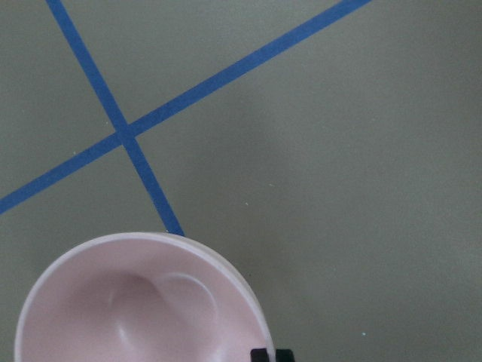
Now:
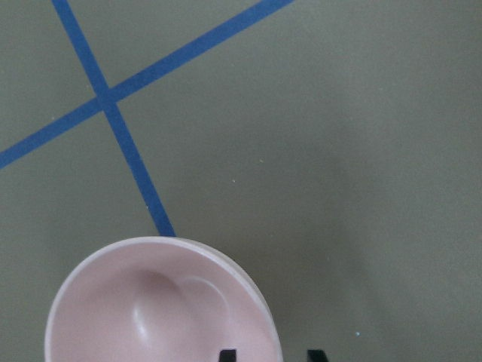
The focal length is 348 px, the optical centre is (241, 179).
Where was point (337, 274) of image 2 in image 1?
[342, 282]
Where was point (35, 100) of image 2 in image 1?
[56, 137]
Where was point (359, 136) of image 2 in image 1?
[355, 161]
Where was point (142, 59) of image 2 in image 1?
[158, 98]
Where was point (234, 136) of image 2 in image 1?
[245, 164]
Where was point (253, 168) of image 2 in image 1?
[263, 192]
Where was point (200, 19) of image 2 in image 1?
[210, 61]
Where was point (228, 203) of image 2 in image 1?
[242, 224]
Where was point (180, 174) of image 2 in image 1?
[197, 200]
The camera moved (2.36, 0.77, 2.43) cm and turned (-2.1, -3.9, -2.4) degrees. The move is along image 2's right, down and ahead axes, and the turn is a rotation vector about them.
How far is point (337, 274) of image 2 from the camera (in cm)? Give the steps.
Same point in image 1: (342, 282)
Lens distortion: small
With the camera's turn undone = (342, 282) rotated by (2.1, 3.9, 2.4) degrees = (363, 275)
Parallax in x = 363 - 337 = 26 px
Pixels from centre = 363 - 241 = 122 px
Depth = (focal length * move right - pixels from centre * move ahead) / parallax = (348 * 2.36 - 122 * 2.43) / 26 = (821.28 - 296.46) / 26 = 524.82 / 26 = 20.2 cm
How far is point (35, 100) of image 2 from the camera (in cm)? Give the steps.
Same point in image 1: (56, 137)
Lens distortion: small
With the camera's turn undone = (56, 137) rotated by (2.1, 3.9, 2.4) degrees = (87, 119)
Parallax in x = 87 - 35 = 52 px
Pixels from centre = 87 - 241 = -154 px
Depth = (focal length * move right - pixels from centre * move ahead) / parallax = (348 * 2.36 - (-154) * 2.43) / 52 = (821.28 - (-374.22)) / 52 = 1195.5 / 52 = 23.0 cm
